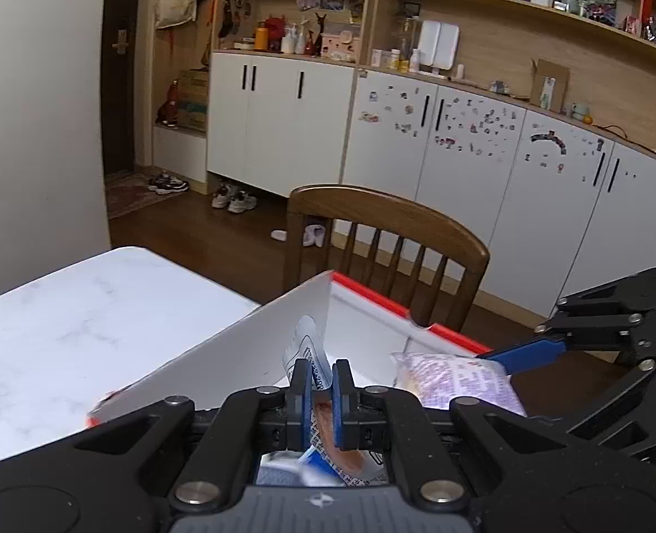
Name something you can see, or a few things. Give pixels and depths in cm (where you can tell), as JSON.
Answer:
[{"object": "purple-printed snack packet", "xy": [457, 382], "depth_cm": 20.0}, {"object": "white marble table", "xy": [18, 345], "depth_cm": 39.7}, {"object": "clear bread packet", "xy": [310, 345]}]

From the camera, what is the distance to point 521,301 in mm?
1846

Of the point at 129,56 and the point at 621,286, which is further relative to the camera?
the point at 129,56

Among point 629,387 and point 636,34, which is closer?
point 629,387

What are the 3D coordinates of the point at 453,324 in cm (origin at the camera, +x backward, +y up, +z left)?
(-84.9, -12.1, -26.5)

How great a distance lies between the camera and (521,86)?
1.742 metres

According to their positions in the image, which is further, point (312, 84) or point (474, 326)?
point (312, 84)

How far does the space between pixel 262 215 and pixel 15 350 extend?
2.239 meters

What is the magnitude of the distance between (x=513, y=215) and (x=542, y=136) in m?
0.379

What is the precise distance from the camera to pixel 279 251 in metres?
2.251

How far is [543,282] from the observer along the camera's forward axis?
5.759 ft

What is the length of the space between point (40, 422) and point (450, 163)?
1.806 meters

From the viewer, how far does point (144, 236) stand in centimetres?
219.9

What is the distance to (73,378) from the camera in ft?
1.244

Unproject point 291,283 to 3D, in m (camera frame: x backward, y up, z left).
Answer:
(-1.001, -0.041, 0.088)

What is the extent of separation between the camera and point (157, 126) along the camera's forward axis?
2.750 m

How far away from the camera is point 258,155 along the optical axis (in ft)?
7.724

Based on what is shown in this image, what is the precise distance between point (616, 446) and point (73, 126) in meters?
1.346
